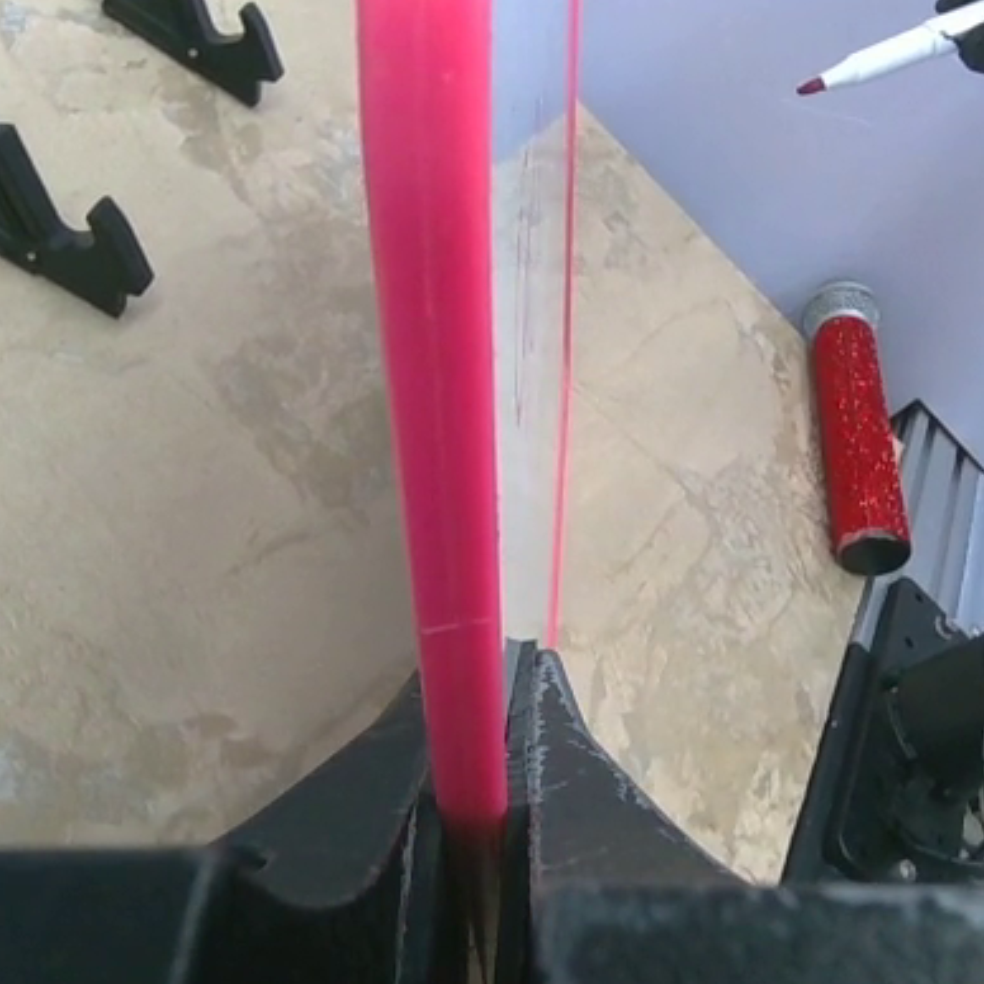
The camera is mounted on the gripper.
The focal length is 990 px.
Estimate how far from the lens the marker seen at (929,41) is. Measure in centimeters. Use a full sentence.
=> The marker seen at (929,41) appears at a camera distance of 25.2 cm.
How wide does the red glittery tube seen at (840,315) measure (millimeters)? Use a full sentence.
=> Side to side, the width of the red glittery tube seen at (840,315) is about 38 mm.
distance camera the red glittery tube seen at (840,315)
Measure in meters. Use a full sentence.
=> Looking through the camera, the red glittery tube seen at (840,315) is about 0.648 m away.
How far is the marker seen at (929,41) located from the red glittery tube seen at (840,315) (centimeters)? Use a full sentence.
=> As the crow flies, the marker seen at (929,41) to the red glittery tube seen at (840,315) is 40.8 cm.
